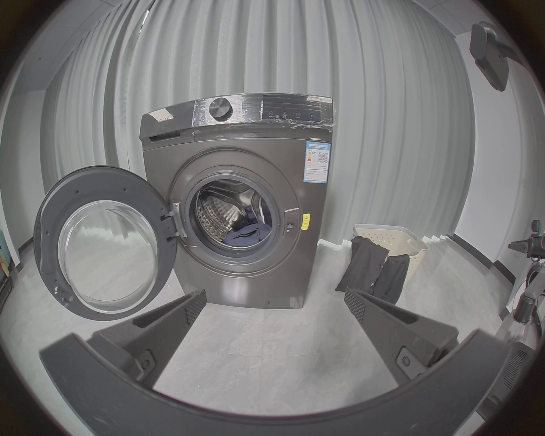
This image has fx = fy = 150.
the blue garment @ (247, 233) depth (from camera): 0.651 m
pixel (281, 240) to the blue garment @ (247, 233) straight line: 0.214 m
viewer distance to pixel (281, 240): 0.488 m
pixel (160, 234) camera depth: 0.399 m
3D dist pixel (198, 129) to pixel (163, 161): 0.162 m
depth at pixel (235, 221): 0.802 m
